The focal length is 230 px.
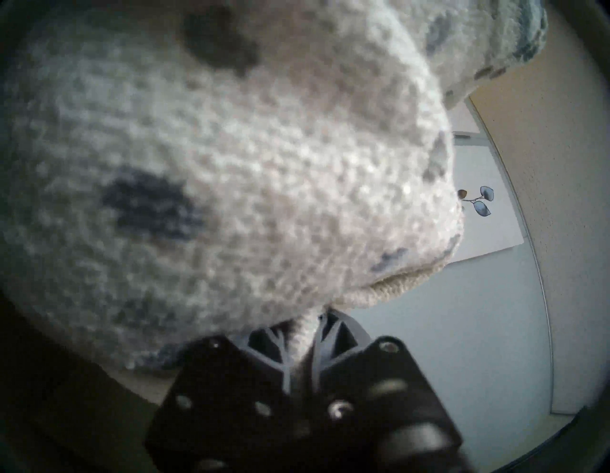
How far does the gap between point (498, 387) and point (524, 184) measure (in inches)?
45.73

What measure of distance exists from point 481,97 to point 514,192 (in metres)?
0.682

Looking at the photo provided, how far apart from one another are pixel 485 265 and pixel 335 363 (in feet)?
4.317

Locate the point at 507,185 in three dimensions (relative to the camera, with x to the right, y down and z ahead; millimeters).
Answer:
(1259, -301, 1229)

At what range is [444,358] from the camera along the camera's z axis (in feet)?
2.926

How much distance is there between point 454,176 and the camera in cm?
111.9

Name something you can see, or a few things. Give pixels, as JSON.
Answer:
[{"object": "cushion", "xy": [199, 164]}]

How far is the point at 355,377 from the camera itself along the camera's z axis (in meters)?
0.062

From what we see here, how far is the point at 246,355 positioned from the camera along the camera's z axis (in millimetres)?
71

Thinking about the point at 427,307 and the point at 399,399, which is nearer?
the point at 399,399

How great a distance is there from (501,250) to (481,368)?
1.963 feet

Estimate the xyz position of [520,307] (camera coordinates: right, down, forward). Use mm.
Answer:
(1152, 383, 1014)

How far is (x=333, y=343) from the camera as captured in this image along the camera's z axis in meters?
0.081

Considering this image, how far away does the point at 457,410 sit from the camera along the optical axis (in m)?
0.838

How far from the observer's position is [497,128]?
4.171ft

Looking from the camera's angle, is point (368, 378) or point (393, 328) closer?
point (368, 378)

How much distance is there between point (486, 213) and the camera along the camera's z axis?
3.579 feet
